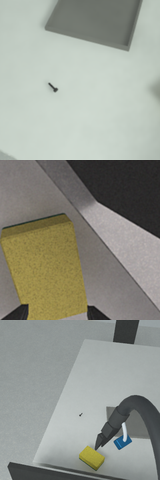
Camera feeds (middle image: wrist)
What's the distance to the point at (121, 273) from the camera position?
approximately 0.298 m
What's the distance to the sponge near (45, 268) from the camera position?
approximately 0.226 m
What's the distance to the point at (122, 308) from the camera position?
approximately 0.318 m
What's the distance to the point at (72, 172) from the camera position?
approximately 1.069 m
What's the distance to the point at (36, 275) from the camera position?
approximately 0.226 m
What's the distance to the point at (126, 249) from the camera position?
approximately 1.280 m
